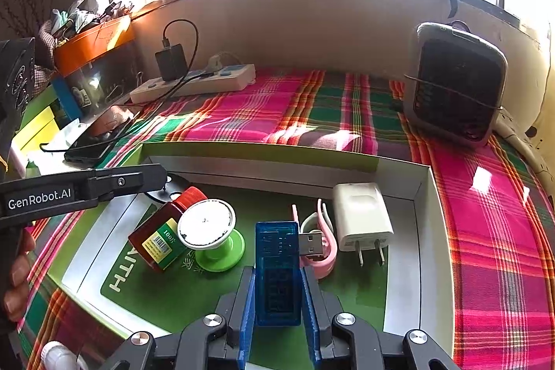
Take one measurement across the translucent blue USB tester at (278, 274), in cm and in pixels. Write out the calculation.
Physical span ≈ 5.5 cm
Endpoints: (278, 221), (278, 326)
Span in the image = 326 − 221 = 105 px
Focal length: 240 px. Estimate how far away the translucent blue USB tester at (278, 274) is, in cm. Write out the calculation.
Distance from the camera = focal length × physical span ÷ span in the image = 240 × 5.5 ÷ 105 = 12.6 cm
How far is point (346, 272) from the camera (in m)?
0.136
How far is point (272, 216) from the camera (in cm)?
16.7
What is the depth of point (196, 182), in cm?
19.9
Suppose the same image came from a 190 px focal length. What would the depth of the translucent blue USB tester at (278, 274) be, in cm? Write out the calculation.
Distance from the camera = focal length × physical span ÷ span in the image = 190 × 5.5 ÷ 105 = 10.0 cm
